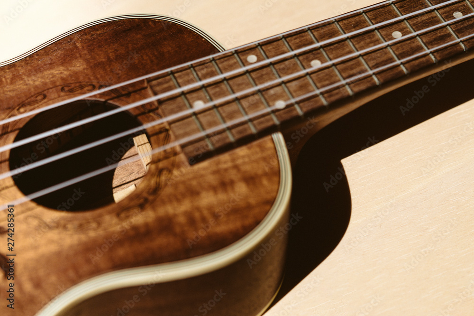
Tell me the distance between the sound hole at (77, 161) and the fret wire at (193, 113). Tell me briefly.
=> Somewhere around 0.074 m.
Depth-wise, the fret wire at (193, 113) or the point at (170, 3): which comes first? Answer in a sentence.
=> The fret wire at (193, 113) is nearer the lens.
Is the sound hole at (77, 161) less than 0.15 m away from where the picture was taken? (yes/no)
=> No
The point at (460, 36) or the point at (6, 9): which one is nearer the camera? Answer in a sentence.
=> The point at (460, 36) is closest.
I'm checking: the point at (50, 58) further than 0.27 m from the camera? (yes/no)
=> No
If I drew a straight line from the point at (6, 9) to the point at (50, 58), how long would it be? Answer in a sentence.
=> I get 0.068 m.
